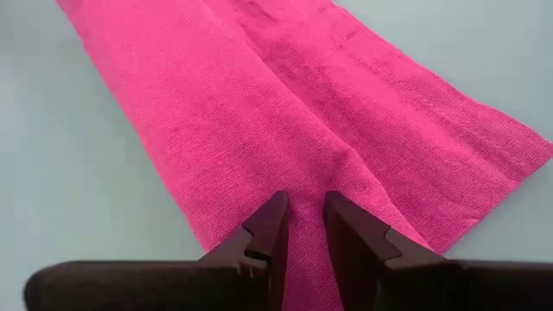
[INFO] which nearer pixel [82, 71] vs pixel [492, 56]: Pixel [492, 56].
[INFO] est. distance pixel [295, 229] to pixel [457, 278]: 7.0 cm.
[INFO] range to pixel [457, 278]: 3.9 cm.
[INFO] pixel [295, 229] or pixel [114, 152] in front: Pixel [295, 229].
